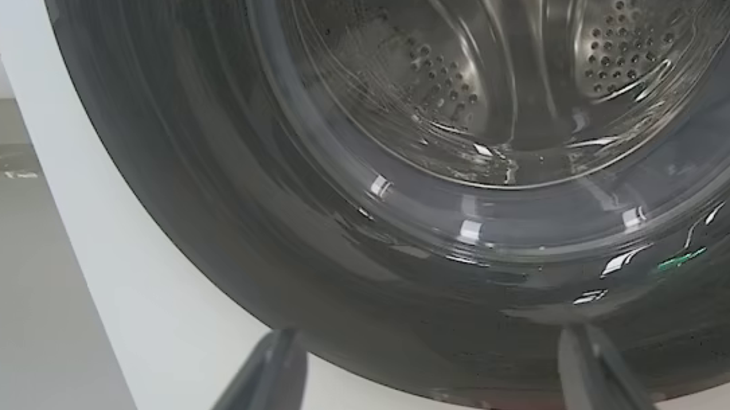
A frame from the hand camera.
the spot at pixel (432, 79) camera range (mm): 430
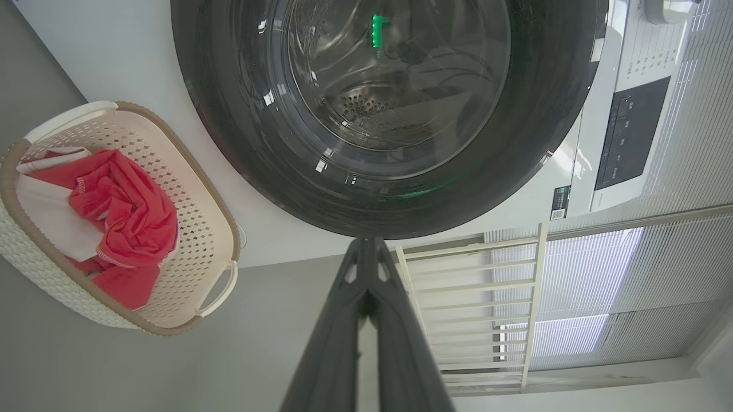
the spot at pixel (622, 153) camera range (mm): 421
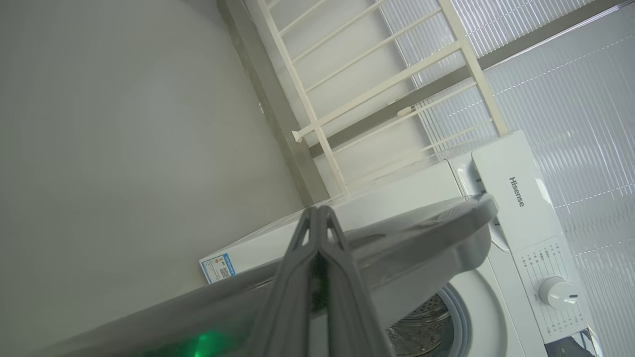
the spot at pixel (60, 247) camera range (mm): 468
